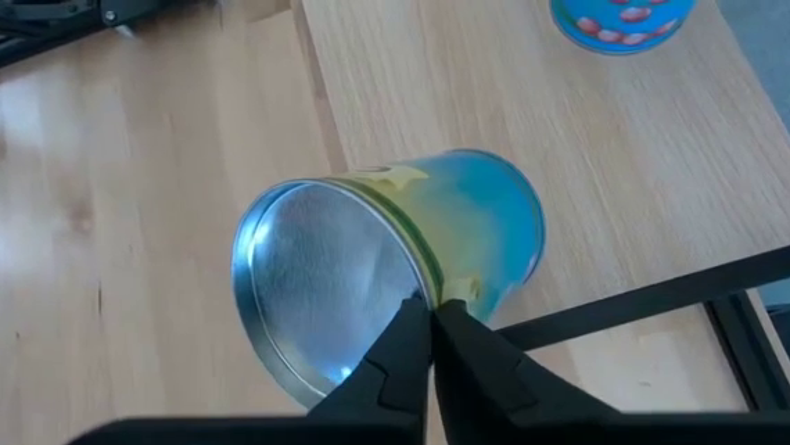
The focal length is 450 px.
the can @ column 365, row 237 forward separation from the fingertips along the tool axis (centimetres) = 1.5
TCP line-up move for the can @ column 365, row 237 (centimetres; count right and up as positive) = (-1.6, 1.7)
